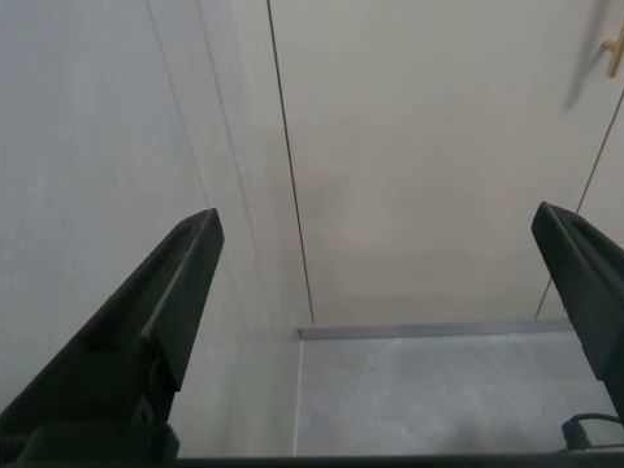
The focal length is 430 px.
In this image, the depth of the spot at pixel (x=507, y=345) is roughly 31.0 in.
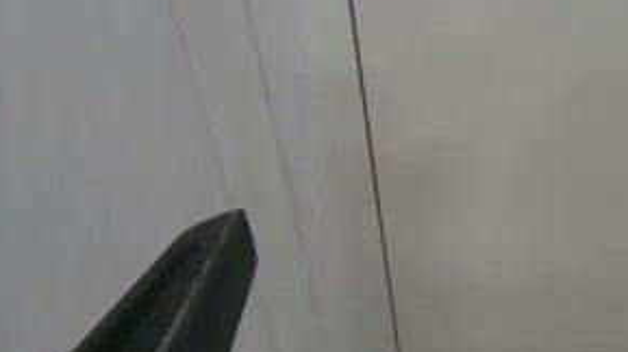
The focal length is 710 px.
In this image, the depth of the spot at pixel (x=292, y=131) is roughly 16.6 in.
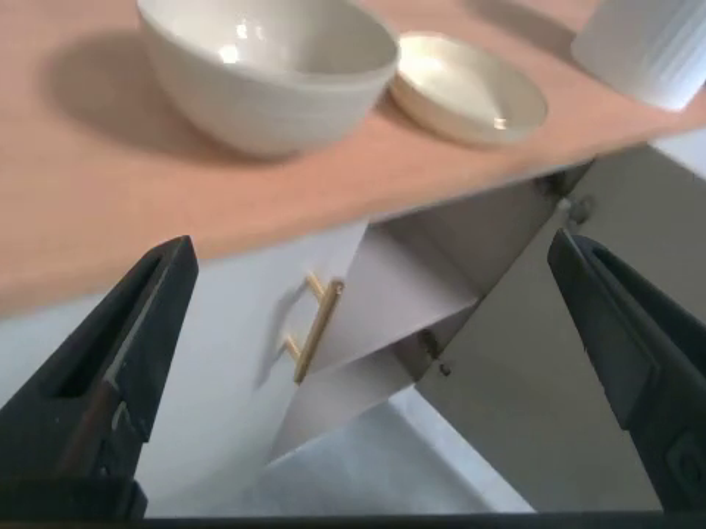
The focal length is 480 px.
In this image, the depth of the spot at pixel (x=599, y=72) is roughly 21.9 in.
